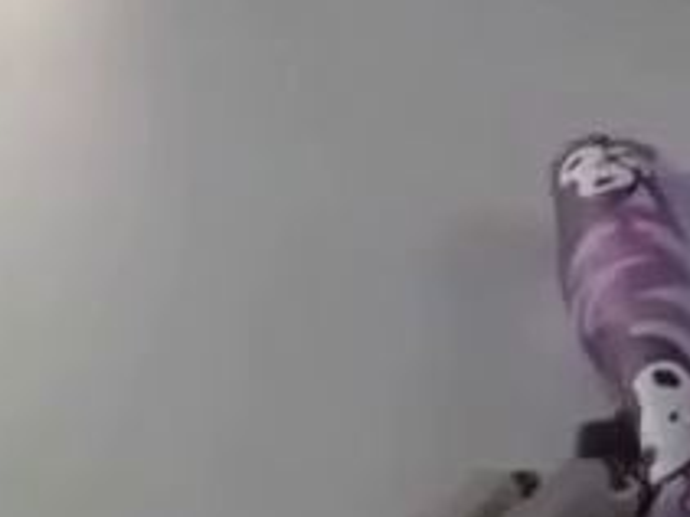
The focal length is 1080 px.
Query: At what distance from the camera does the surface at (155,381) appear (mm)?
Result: 231 mm.
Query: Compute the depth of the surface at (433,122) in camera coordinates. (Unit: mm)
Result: 323 mm.
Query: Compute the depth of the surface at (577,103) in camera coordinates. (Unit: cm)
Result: 34.3 cm.
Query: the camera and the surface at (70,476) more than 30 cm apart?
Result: No.
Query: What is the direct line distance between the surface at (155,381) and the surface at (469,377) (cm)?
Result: 6.4 cm.
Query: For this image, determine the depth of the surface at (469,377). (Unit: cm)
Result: 23.9 cm.
